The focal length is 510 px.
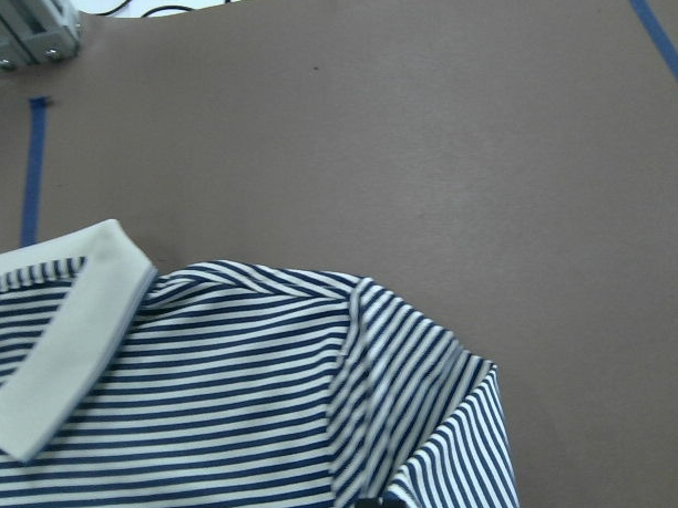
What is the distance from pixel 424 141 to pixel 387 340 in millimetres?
126

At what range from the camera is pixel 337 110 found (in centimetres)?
32.1

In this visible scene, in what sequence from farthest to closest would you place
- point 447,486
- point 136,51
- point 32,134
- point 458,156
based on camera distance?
point 136,51
point 32,134
point 458,156
point 447,486

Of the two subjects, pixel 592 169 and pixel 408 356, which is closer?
pixel 408 356

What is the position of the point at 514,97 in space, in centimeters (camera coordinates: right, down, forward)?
(10.7, -9.5, 31.3)

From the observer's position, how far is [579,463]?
226mm

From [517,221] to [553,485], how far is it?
5.14 inches

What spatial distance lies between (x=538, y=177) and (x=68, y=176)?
0.282 meters

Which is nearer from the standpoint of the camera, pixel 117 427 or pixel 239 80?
pixel 117 427

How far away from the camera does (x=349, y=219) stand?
0.946 feet

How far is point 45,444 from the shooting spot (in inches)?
9.70

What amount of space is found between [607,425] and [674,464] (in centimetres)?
3.0

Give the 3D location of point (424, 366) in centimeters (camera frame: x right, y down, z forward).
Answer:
(4.1, 5.4, 24.3)

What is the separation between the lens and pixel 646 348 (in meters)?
0.244

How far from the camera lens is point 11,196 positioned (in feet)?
1.033

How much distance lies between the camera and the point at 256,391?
0.821ft

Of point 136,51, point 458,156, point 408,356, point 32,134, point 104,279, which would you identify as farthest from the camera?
point 136,51

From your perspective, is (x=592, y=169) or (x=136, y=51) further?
(x=136, y=51)

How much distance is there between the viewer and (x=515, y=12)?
0.343 meters

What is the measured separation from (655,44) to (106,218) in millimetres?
354

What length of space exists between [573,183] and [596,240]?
1.43 inches

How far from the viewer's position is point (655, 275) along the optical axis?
0.259m

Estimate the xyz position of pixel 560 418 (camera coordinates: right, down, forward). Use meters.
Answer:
(0.101, 0.075, 0.235)
